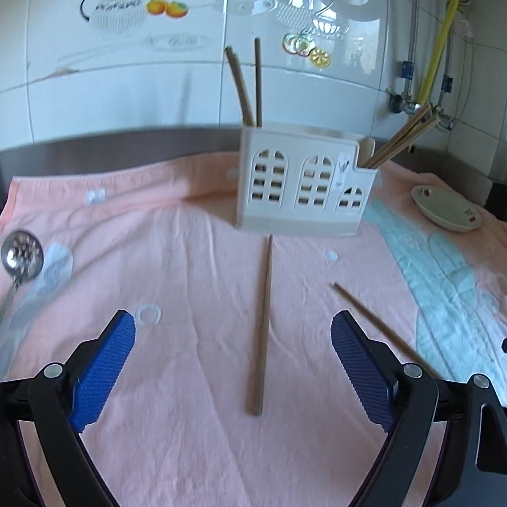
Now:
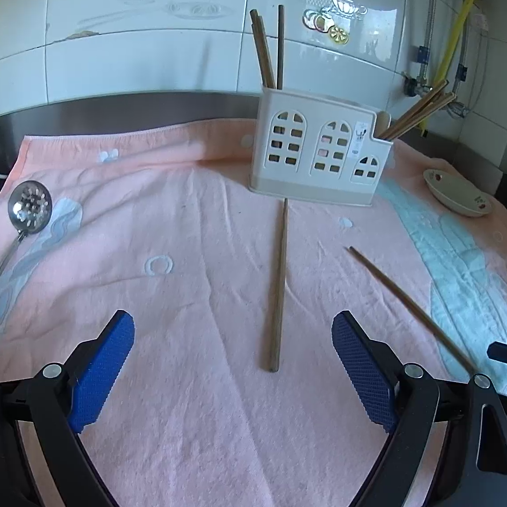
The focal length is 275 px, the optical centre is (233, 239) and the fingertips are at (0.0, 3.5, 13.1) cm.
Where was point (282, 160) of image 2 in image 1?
[265, 197]
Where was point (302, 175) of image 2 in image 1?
[286, 211]
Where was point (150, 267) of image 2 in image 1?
[140, 316]
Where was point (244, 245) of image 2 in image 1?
[229, 289]
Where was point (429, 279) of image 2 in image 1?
[416, 308]
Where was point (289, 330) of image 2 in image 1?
[273, 374]
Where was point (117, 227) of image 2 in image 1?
[107, 276]
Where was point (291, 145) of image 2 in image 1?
[273, 182]
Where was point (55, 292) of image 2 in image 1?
[52, 344]
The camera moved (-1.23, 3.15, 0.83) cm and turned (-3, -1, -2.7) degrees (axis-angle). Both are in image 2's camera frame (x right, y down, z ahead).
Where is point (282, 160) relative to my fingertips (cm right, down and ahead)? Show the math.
Match in image 1: (265, 197)
Lens distortion: too large to triangulate
Depth by eye ≈ 34.0 cm
Right of the camera ≈ 6.3 cm
Down from the camera ≈ -10.2 cm
Offset = (right, down, depth) − fingertips = (6.3, -10.2, 34.0) − (0.0, 3.5, 13.1) = (6.3, -13.7, 20.9) cm
Between the fingers? no
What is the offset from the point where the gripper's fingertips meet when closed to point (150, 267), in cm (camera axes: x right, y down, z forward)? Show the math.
Match in image 1: (140, 316)
Lens distortion: too large to triangulate
Depth by eye ≈ 24.0 cm
Right of the camera ≈ -7.5 cm
Down from the camera ≈ 2.5 cm
Offset = (right, down, depth) − fingertips = (-7.5, 2.5, 24.0) − (0.0, 3.5, 13.1) = (-7.5, -1.0, 10.9) cm
Between the fingers? no
